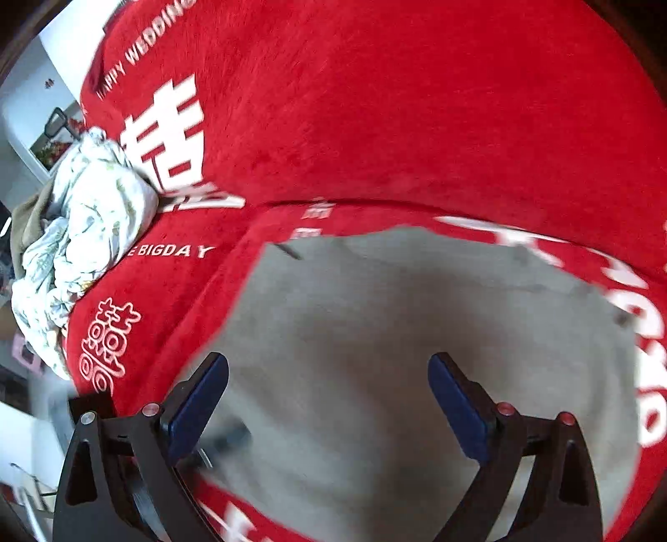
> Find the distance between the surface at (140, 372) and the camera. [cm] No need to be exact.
28 centimeters
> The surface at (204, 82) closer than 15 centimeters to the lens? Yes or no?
no
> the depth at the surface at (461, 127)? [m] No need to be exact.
0.17 meters
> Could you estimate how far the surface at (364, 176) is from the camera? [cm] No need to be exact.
25 centimeters
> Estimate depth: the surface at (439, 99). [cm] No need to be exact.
16 centimeters
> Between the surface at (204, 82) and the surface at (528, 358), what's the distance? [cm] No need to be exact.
51 centimeters
